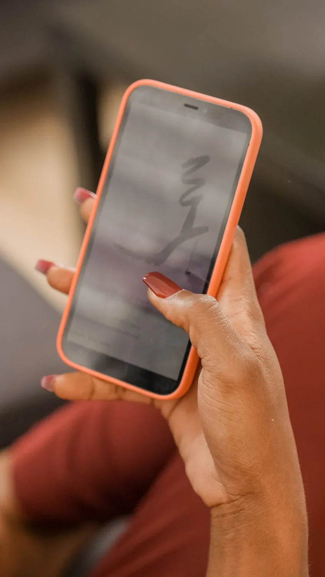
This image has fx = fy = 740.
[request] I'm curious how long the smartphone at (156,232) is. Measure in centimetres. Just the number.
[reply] 14.5
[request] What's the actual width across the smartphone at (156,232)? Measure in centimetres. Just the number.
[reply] 6.9
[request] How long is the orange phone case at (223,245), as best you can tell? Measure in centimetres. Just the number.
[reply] 13.9
